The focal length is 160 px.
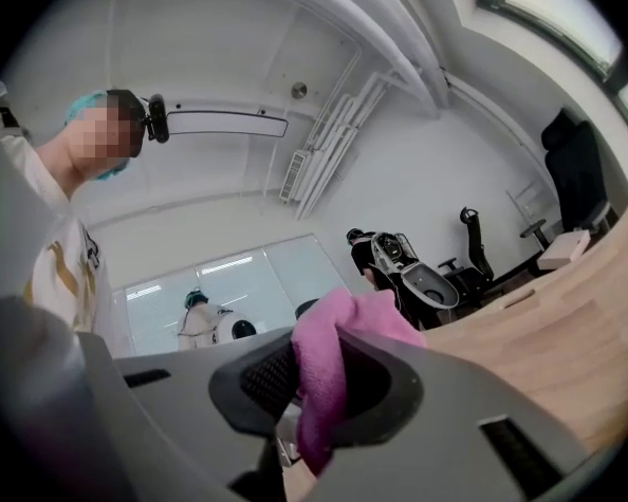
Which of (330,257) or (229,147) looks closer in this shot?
(229,147)

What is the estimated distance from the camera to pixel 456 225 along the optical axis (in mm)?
1459

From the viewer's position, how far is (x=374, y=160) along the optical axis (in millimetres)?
2064

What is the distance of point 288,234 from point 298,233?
0.697ft

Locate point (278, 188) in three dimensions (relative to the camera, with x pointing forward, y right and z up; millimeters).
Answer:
(3001, -703, 1230)

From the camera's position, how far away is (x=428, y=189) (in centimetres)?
161.3

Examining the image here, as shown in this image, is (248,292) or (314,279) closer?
(248,292)

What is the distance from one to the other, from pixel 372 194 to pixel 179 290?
10.154 feet

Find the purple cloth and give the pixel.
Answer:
(330, 350)

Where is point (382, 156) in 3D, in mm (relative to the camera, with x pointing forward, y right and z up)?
(1960, 959, 1335)

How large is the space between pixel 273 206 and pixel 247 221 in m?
0.644

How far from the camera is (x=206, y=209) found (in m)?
2.519

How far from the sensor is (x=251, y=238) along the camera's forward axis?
2.612m

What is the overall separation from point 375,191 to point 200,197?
112.61 inches

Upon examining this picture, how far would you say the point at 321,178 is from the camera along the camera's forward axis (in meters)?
2.476

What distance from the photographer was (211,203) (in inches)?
103.17

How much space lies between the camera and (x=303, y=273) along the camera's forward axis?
2.643 meters

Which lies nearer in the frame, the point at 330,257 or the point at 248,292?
the point at 248,292
